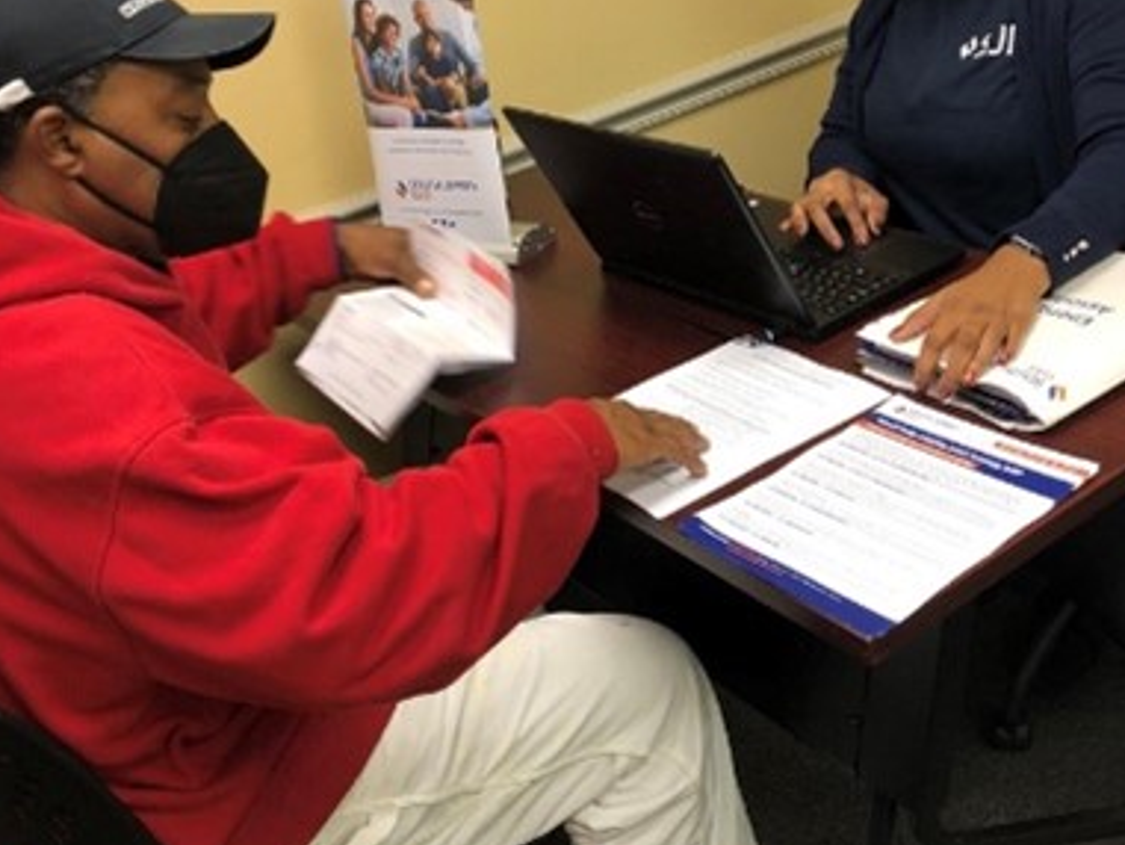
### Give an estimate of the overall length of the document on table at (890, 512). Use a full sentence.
Measured along its longest side, the document on table at (890, 512) is about 1.0 feet.

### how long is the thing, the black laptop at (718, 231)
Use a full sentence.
At full length, the black laptop at (718, 231) measures close to 1.3 feet.

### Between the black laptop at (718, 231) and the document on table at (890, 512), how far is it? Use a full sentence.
Measured point to point, the document on table at (890, 512) and the black laptop at (718, 231) are 1.1 feet apart.

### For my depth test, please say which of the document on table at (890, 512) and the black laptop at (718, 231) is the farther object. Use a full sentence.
Given the document on table at (890, 512) and the black laptop at (718, 231), the farther one from the lens is the black laptop.

